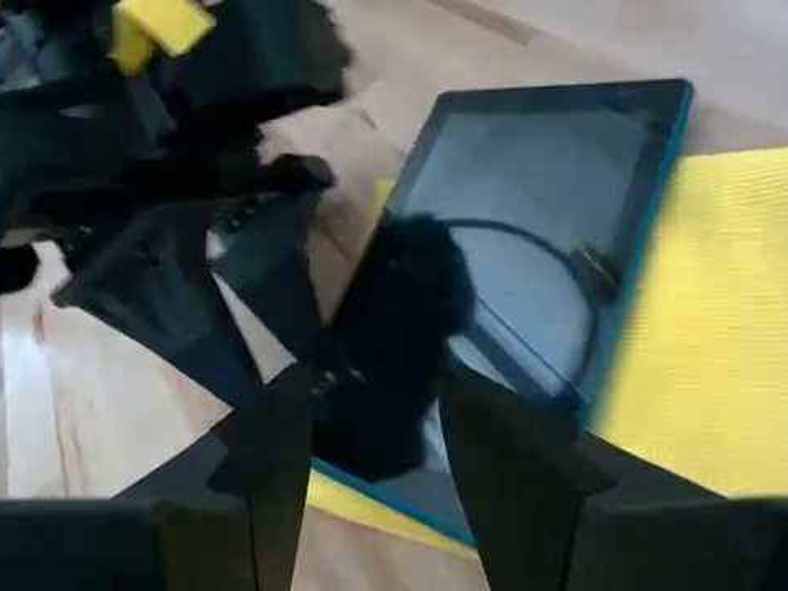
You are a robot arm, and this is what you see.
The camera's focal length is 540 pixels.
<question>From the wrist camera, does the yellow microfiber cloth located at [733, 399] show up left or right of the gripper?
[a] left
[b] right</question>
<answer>b</answer>
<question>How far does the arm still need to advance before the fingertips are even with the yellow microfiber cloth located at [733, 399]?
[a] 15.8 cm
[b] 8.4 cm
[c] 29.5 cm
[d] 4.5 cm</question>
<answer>d</answer>
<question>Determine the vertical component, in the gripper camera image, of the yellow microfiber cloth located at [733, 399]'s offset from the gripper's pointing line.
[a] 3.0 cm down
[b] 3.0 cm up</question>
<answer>a</answer>
